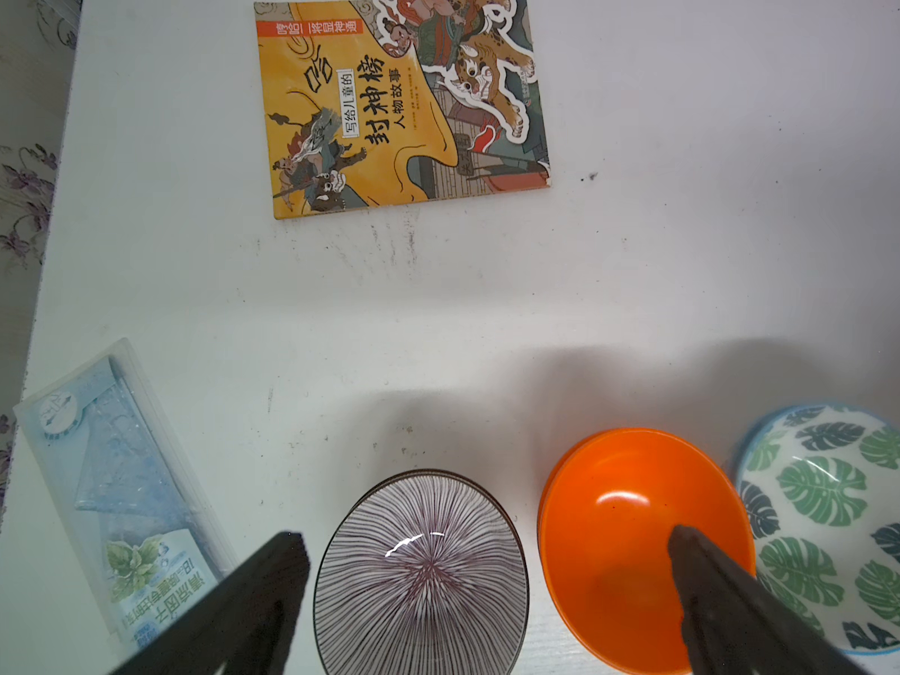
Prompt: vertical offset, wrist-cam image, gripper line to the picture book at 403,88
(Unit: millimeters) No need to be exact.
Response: up by 116 millimeters

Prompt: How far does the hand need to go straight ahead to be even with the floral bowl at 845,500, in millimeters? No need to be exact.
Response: about 112 millimeters

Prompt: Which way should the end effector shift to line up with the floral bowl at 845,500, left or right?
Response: right

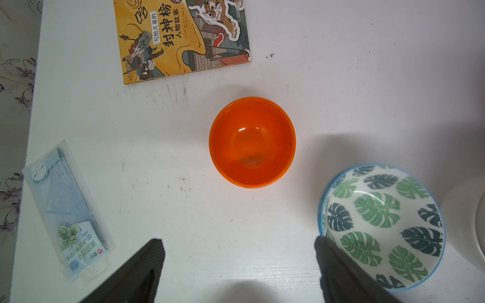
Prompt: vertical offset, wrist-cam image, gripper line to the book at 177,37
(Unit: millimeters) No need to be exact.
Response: up by 118 millimeters

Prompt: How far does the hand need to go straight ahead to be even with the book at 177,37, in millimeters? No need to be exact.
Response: about 291 millimeters

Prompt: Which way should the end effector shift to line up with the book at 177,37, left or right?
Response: left

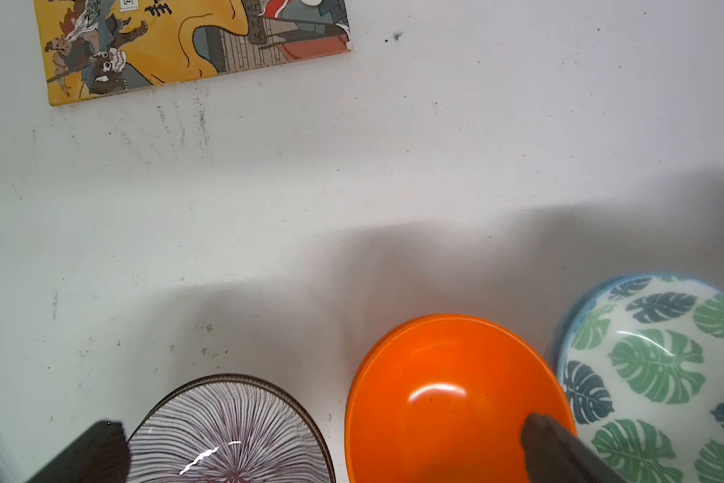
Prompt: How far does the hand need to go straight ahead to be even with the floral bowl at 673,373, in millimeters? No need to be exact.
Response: about 117 millimeters

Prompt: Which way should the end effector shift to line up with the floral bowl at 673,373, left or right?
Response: right

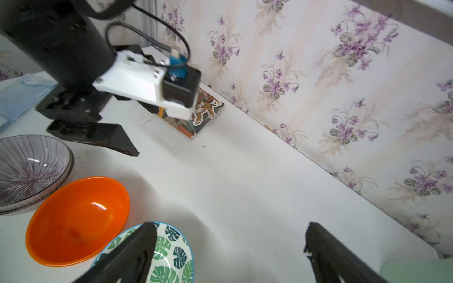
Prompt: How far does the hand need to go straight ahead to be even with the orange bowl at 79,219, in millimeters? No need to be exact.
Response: about 107 millimeters

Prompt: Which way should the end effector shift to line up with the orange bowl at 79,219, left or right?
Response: left

